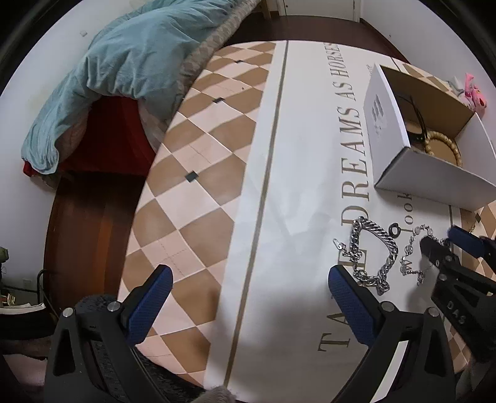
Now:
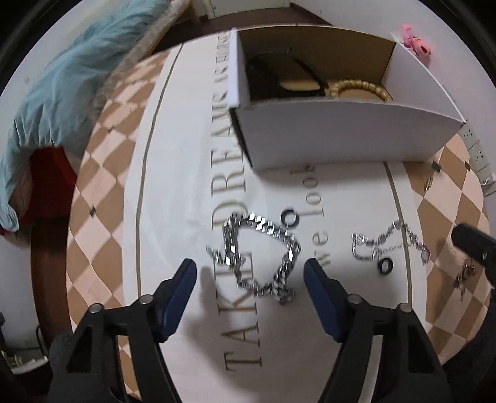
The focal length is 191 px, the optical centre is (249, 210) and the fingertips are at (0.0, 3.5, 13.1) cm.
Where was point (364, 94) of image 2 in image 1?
[443, 146]
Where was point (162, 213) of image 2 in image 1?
[294, 200]
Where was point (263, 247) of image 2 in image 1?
[375, 247]
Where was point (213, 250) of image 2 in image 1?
[340, 243]
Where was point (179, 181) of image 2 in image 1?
[313, 176]
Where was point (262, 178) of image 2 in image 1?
[380, 195]
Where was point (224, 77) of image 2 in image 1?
[343, 92]
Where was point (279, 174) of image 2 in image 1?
[390, 195]
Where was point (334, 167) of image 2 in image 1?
[422, 200]
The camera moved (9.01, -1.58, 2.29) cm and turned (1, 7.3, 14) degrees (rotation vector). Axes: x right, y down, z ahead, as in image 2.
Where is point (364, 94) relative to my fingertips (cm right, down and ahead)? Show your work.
Same point in image 1: (443, 146)
Lens distortion: too large to triangulate
Depth ≈ 15.4 cm
Right of the camera ≈ 12.8 cm
Down from the camera ≈ -13.0 cm
Offset = (right, down, depth) - fingertips = (12.8, -13.0, 15.4) - (0.0, 3.5, 13.1) = (12.8, -16.5, 2.3) cm
Would the fingertips close on that exact spot? no
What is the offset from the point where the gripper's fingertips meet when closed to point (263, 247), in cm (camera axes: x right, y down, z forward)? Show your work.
Same point in image 1: (375, 247)
Lens distortion: too large to triangulate
Depth ≈ 13.2 cm
Right of the camera = (x - centre x) × depth / focal length = (263 - 249) × 13.2 / 191 = 1.0 cm
Down from the camera = (y - centre y) × depth / focal length = (247 - 210) × 13.2 / 191 = 2.6 cm
Offset = (right, down, depth) - fingertips = (1.0, 2.6, 13.2) - (0.0, 3.5, 13.1) = (1.0, -0.9, 0.1) cm
Would the fingertips close on that exact spot? yes
